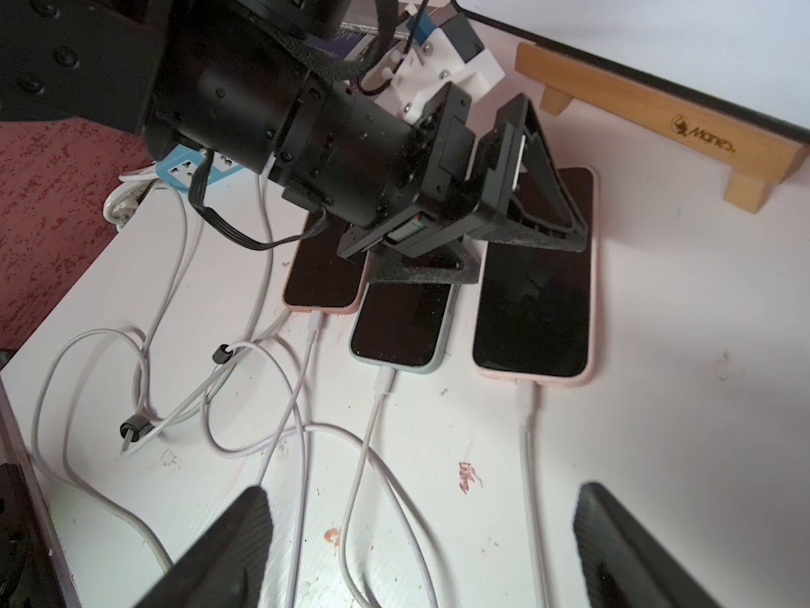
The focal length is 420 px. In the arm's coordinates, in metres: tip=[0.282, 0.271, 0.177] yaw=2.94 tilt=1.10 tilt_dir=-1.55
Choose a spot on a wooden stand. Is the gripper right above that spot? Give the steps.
Wooden stand: pixel (765, 157)
Going straight down, the gripper lands at: (540, 548)
Error right in the picture ≈ 0.142 m
Error up in the picture ≈ 0.151 m
Picture right, in the arm's axes = (cos(yaw), sin(yaw)) = (cos(2.94), sin(2.94)) = (-0.980, 0.200)
Picture up, in the arm's axes = (-sin(yaw), cos(yaw)) = (-0.200, -0.980)
Move = error right · picture right + error up · picture up = 0.142 · (-0.980, 0.200) + 0.151 · (-0.200, -0.980) = (-0.169, -0.120) m
Target = tip + move = (0.282, 0.271) + (-0.169, -0.120) = (0.113, 0.151) m
Distance to move = √((-0.169)² + (-0.120)²) = 0.207 m
Lined up (within 0.02 m)? 0.207 ≥ 0.02, so no
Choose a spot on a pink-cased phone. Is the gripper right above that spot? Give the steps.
Pink-cased phone: pixel (581, 377)
Going straight down, the gripper lands at: (540, 548)
Error right in the picture ≈ 0.036 m
Error up in the picture ≈ 0.078 m
Picture right, in the arm's axes = (cos(yaw), sin(yaw)) = (cos(2.94), sin(2.94)) = (-0.980, 0.200)
Picture up, in the arm's axes = (-sin(yaw), cos(yaw)) = (-0.200, -0.980)
Move = error right · picture right + error up · picture up = 0.036 · (-0.980, 0.200) + 0.078 · (-0.200, -0.980) = (-0.051, -0.069) m
Target = tip + move = (0.282, 0.271) + (-0.051, -0.069) = (0.231, 0.202) m
Distance to move = √((-0.051)² + (-0.069)²) = 0.086 m
Lined up (within 0.02 m)? 0.086 ≥ 0.02, so no
